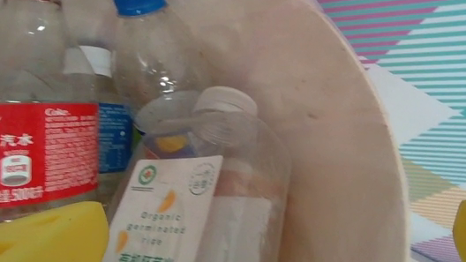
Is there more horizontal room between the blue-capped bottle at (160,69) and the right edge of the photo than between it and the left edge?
Yes.
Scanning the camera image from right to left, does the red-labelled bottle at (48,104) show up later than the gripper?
Yes.
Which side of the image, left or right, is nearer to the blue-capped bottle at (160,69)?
Left.
